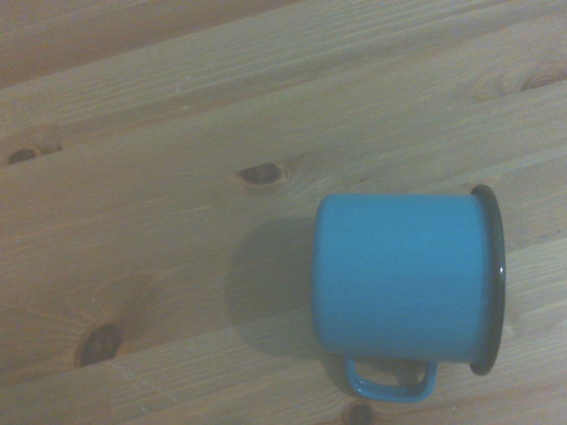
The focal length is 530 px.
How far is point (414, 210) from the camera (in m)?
0.240
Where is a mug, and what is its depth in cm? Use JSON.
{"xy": [408, 270], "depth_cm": 22.7}
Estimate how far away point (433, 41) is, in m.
0.347
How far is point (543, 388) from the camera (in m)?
0.286
